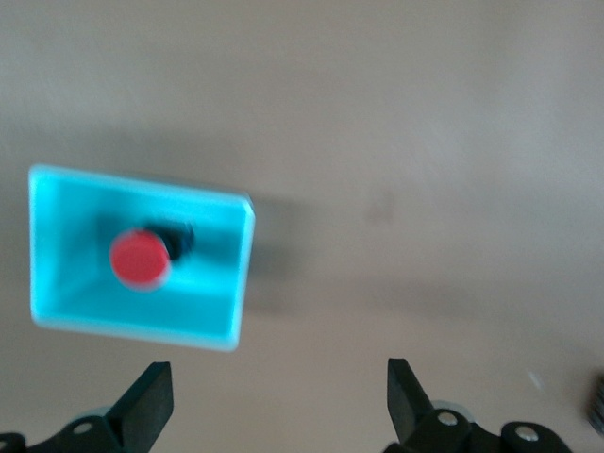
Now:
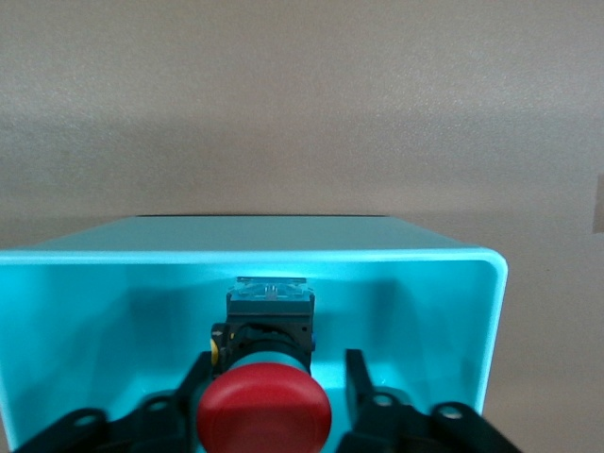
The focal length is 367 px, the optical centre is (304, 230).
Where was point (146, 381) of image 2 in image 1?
[98, 265]
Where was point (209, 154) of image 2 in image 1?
[150, 143]
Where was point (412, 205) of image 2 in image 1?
[259, 188]
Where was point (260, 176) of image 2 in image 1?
[177, 159]
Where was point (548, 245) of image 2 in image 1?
[338, 224]
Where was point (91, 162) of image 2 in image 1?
[88, 138]
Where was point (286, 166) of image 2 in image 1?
[191, 156]
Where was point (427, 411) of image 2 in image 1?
on the gripper
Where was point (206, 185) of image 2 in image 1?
[147, 159]
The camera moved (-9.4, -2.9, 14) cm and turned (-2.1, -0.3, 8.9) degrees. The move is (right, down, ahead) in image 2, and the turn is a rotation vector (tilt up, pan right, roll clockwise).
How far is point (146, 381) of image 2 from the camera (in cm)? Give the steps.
In image 1: (98, 265)
Lens distortion: small
With the camera's turn undone = (98, 265) rotated by (2.1, 0.3, -8.9) degrees = (108, 282)
Shift in y = 282 - 381 = -99 px
Pixels from centre = 282 - 230 = 52 px
Depth = (focal length × move down - pixels from centre × move ahead) / shift = (367 × (-2.9) - 52 × 14) / (-99) = (-1064.3 - 728) / (-99) = -1792.3 / (-99) = 18.1 cm
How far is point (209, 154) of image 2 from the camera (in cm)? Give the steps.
In image 1: (150, 143)
Lens distortion: small
With the camera's turn undone = (150, 143) rotated by (2.1, 0.3, -8.9) degrees = (138, 154)
Shift in x = 138 - 209 = -71 px
Pixels from centre = 138 - 304 = -166 px
Depth = (focal length × move right - pixels from centre × move ahead) / shift = (367 × (-9.4) - (-166) × 14) / (-71) = (-3449.8 - (-2324)) / (-71) = -1125.8 / (-71) = 15.9 cm
